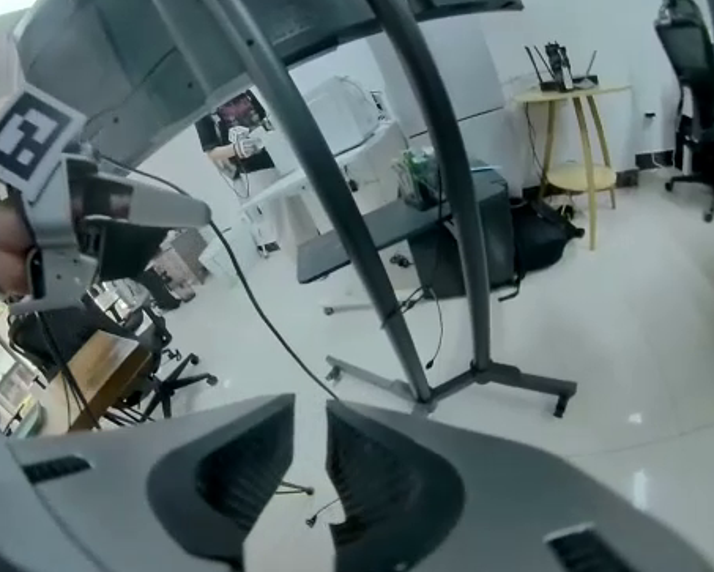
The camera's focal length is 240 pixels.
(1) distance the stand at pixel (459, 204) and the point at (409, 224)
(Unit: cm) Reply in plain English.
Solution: The stand at pixel (459, 204) and the point at (409, 224) are 10.9 centimeters apart.
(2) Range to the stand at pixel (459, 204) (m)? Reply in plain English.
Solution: From where the picture was taken, the stand at pixel (459, 204) is about 0.402 meters away.
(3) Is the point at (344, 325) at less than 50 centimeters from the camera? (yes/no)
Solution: no
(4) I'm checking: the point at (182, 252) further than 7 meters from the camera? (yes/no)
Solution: no
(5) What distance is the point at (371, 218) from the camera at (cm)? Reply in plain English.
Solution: The estimated depth of the point at (371, 218) from the camera is 59.1 centimeters.
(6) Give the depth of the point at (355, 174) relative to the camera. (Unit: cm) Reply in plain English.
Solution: In this image, the depth of the point at (355, 174) is roughly 172.2 centimeters.
